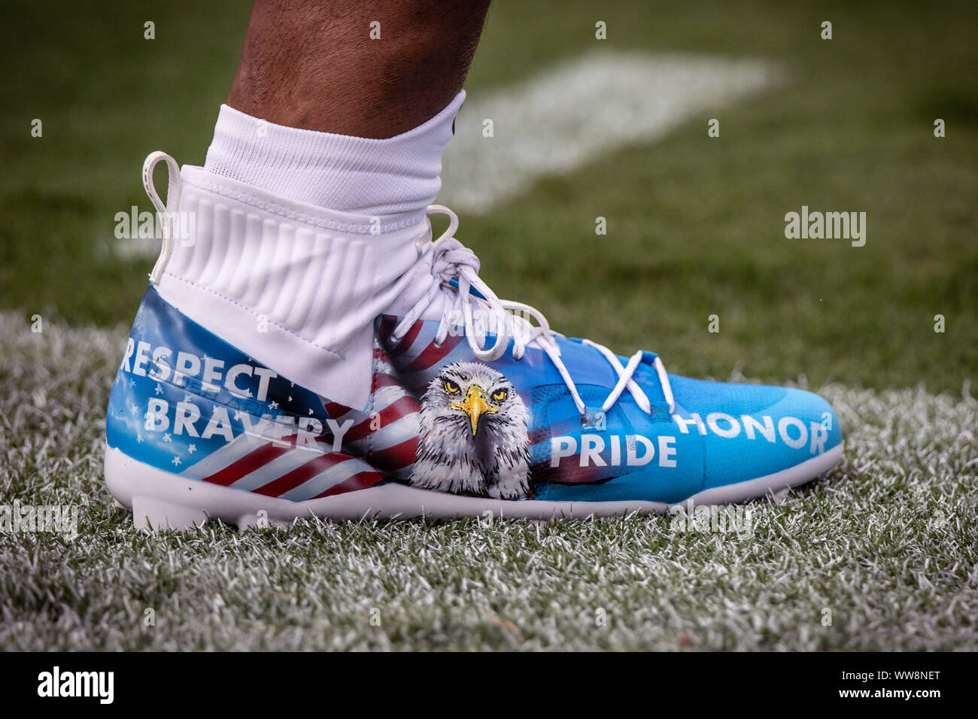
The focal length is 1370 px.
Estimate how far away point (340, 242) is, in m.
0.553
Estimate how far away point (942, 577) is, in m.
0.530
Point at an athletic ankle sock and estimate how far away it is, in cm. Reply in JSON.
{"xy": [335, 163], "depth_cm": 54.7}
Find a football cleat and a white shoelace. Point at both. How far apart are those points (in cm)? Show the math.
Football cleat: at (421, 408), depth ≈ 57.6 cm
White shoelace: at (508, 322), depth ≈ 60.2 cm
Gap across the image ≈ 5.2 cm
Depth gap = 60.2 - 57.6 = 2.6 cm
Straight-line distance = √(gap across the image² + depth gap²) = √(5.2² + 2.6²) = 5.8 cm
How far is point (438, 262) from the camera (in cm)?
60.7
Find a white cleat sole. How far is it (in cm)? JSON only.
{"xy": [393, 503], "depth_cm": 58.3}
